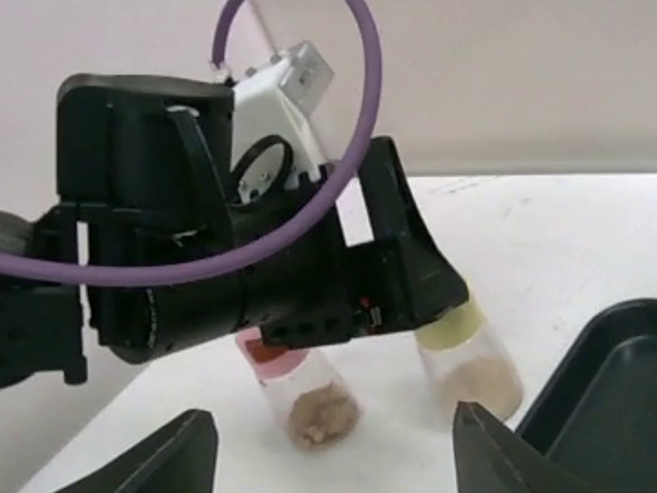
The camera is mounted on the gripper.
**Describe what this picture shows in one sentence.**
A black and white robot arm with a purple cable is over a white table that holds two small clear containers with colored tops and a black tray, with dark gripper fingers at the bottom edge.

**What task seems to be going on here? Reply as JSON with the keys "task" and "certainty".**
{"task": "a robot arm seems to be reaching for or handling small containers on a white table", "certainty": "medium"}

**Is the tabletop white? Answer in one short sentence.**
Yes, the tabletop is white.

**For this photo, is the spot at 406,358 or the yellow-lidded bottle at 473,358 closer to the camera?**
yellow-lidded bottle at 473,358

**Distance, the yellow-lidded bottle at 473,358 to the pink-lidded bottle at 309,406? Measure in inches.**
5.5

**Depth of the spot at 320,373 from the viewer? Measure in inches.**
21.1

